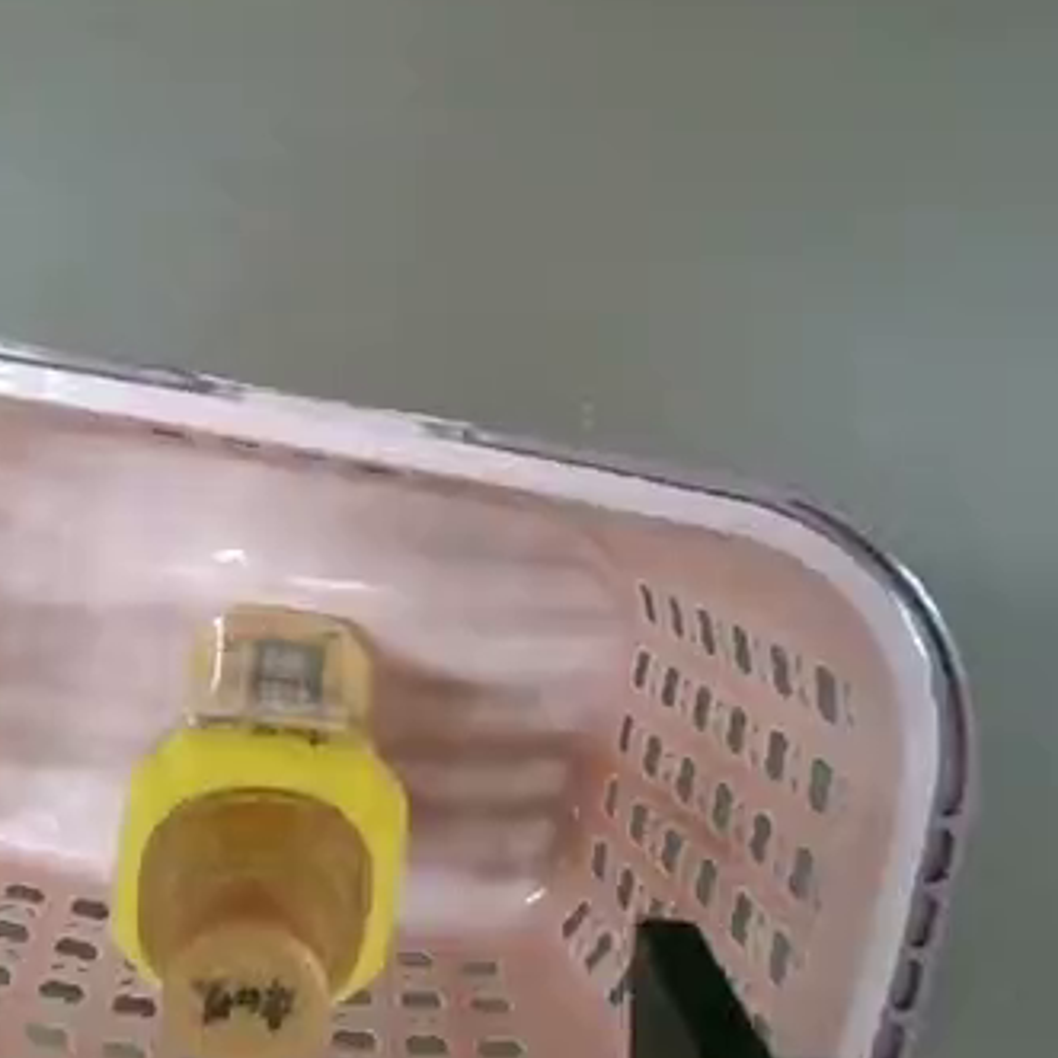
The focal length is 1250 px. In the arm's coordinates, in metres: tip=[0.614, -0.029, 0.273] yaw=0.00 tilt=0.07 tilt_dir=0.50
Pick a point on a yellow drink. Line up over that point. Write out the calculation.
Yellow drink: pixel (263, 855)
Spot straight below the gripper: (284, 706)
Offset right in the picture ≈ -0.004 m
Offset up in the picture ≈ -0.017 m
Picture right, in the arm's axes = (cos(yaw), sin(yaw)) = (cos(0.00), sin(0.00)) = (1.000, 0.000)
Picture up, in the arm's axes = (-sin(yaw), cos(yaw)) = (0.000, 1.000)
Move = offset right × picture right + offset up × picture up = -0.004 × (1.000, 0.000) + (-0.017) × (0.000, 1.000) = (-0.004, -0.017) m
Target = tip + move = (0.614, -0.029) + (-0.004, -0.017) = (0.610, -0.046) m
Distance to move = √((-0.004)² + (-0.017)²) = 0.017 m
Lined up to begin with (within 0.02 m)? 0.017 < 0.02, so yes
